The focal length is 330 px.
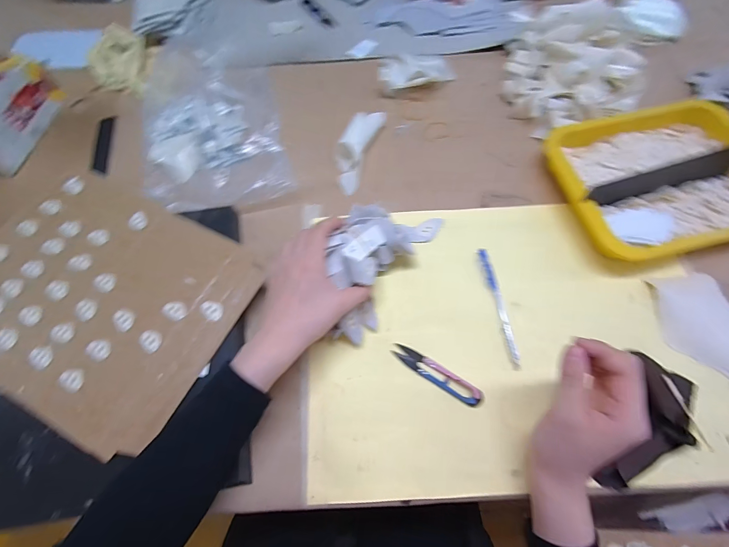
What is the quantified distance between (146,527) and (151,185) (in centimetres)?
37.8

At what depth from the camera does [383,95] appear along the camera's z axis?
0.509 metres

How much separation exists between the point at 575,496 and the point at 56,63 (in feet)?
2.993

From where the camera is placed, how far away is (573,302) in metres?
0.374

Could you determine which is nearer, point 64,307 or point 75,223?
point 64,307

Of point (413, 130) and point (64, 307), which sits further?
point (413, 130)

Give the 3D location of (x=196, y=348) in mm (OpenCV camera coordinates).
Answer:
(-174, 78, 346)

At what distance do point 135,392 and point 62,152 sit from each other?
0.365 metres

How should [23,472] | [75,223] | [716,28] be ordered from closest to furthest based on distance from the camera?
[23,472]
[75,223]
[716,28]

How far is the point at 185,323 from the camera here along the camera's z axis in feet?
1.168

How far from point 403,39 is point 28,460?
0.733 m

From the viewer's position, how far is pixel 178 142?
46.4 cm

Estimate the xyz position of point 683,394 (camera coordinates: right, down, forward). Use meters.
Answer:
(0.317, 0.120, 0.332)

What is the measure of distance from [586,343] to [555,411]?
0.060 metres

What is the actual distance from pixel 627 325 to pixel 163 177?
590 millimetres

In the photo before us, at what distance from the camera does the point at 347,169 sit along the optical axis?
450mm

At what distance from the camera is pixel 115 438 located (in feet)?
1.033

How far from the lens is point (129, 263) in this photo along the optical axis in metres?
0.384

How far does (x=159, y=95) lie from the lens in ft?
1.555

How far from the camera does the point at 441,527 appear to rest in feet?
1.471

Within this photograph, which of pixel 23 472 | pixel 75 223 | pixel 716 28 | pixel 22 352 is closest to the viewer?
pixel 23 472

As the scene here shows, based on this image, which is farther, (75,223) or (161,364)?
(75,223)

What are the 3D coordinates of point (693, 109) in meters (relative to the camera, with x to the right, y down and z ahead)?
(0.415, -0.206, 0.420)
